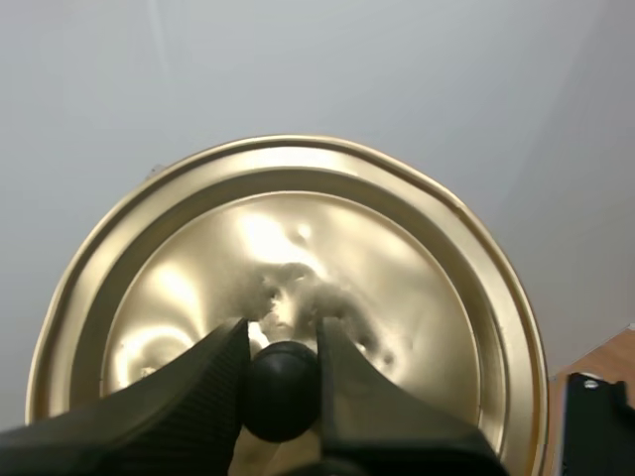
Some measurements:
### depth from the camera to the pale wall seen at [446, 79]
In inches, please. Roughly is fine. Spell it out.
eighteen inches

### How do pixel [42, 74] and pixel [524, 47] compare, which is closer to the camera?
pixel [42, 74]

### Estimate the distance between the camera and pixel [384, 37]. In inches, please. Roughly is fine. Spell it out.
sixteen inches

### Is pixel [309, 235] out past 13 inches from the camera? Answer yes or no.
no

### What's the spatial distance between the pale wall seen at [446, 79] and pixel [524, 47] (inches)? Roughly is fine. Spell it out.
four inches

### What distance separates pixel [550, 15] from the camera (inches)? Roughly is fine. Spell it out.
eighteen inches

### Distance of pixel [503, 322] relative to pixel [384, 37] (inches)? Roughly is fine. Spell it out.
fifteen inches

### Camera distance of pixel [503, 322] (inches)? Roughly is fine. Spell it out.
five inches

